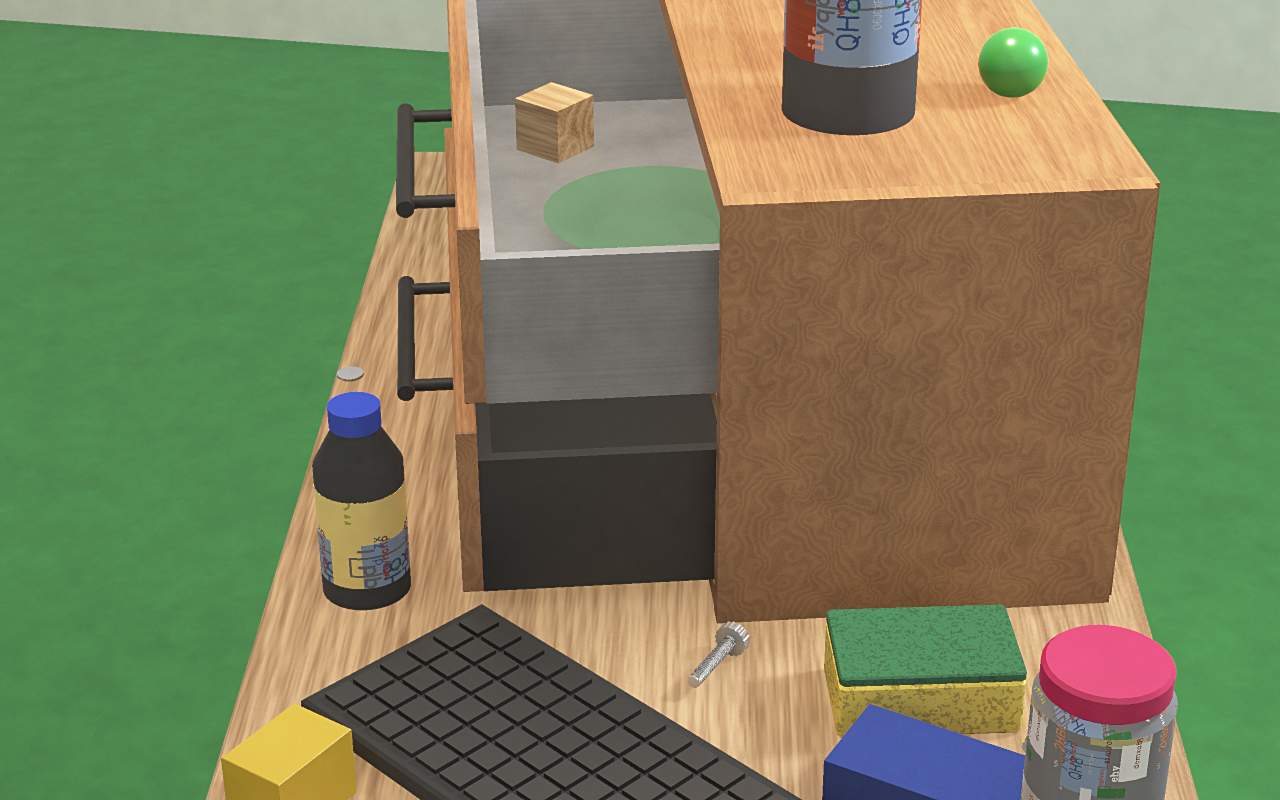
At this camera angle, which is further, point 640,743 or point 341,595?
point 341,595

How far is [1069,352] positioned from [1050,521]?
0.109 metres

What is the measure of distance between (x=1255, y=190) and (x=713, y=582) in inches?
114.09

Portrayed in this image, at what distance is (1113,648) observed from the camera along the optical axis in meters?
1.051

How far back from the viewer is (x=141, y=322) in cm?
355.9

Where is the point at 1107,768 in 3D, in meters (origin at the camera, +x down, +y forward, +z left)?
(0.168, 1.032, -0.213)

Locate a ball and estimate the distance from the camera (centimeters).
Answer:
(1013, 62), 128.1 centimeters

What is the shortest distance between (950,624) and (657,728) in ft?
0.567

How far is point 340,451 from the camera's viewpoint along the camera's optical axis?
1.279m

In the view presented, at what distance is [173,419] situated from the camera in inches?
129.64

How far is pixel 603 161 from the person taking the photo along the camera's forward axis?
5.031 ft

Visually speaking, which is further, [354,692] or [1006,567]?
[1006,567]

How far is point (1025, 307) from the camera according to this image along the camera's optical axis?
122.3 centimetres

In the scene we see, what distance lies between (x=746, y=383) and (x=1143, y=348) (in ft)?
7.723

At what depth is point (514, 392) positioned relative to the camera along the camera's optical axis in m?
1.249

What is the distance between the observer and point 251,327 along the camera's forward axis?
3544 millimetres

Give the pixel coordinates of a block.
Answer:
(292, 760)

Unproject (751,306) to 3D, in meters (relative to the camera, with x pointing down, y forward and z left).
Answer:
(-0.050, 1.208, -0.059)

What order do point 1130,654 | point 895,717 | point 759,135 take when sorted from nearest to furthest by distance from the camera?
point 1130,654, point 895,717, point 759,135
